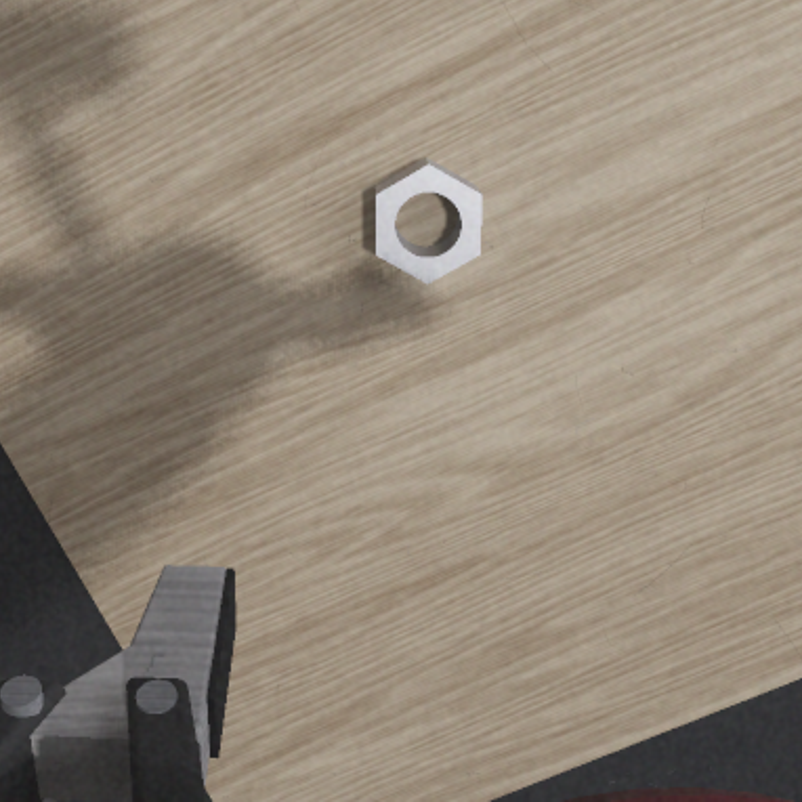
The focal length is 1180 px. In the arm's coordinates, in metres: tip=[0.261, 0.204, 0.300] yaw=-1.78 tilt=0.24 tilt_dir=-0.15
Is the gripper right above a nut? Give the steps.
Nut: pixel (437, 255)
Going straight down, the gripper lands at: (438, 207)
Offset right in the picture ~ 0.000 m
Offset up in the picture ~ -0.014 m
Picture right, in the arm's axes = (cos(yaw), sin(yaw)) = (cos(-1.78), sin(-1.78)) = (-0.208, -0.978)
Picture up, in the arm's axes = (-sin(yaw), cos(yaw)) = (0.978, -0.208)
Move = offset right * picture right + offset up * picture up = 0.000 * (-0.208, -0.978) + (-0.014) * (0.978, -0.208) = (-0.014, 0.003) m
Goal = tip + move = (0.261, 0.204) + (-0.014, 0.003) = (0.247, 0.207) m
Distance to move = sqrt((-0.014)**2 + 0.003**2) = 0.014 m
Lined up (within 0.02 m)? 0.014 < 0.02, so yes
